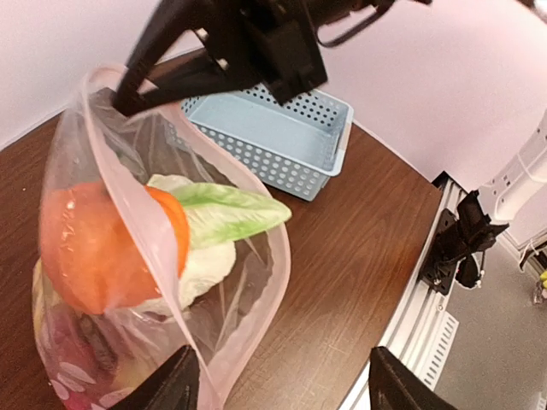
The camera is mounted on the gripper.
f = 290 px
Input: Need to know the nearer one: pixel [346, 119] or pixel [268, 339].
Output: pixel [268, 339]
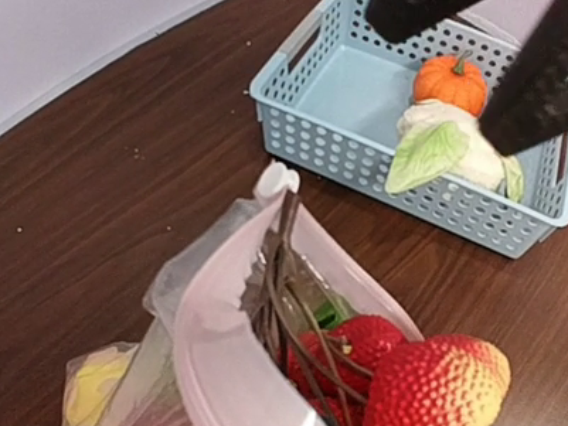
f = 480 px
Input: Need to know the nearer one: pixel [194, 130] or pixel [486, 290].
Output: pixel [486, 290]
